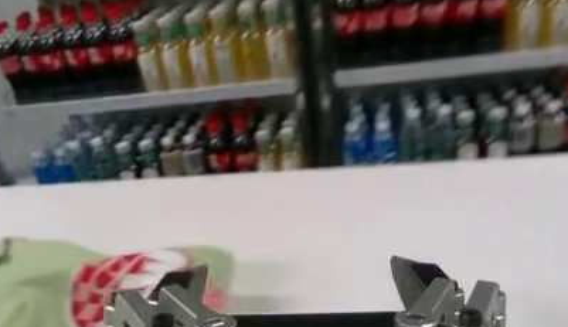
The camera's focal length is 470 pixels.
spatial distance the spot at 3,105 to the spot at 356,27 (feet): 3.5
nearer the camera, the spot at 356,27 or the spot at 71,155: spot at 356,27
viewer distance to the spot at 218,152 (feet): 4.5
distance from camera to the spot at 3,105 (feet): 4.7
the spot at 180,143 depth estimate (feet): 4.6
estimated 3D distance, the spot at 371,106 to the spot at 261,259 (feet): 3.5
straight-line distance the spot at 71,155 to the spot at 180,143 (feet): 1.1
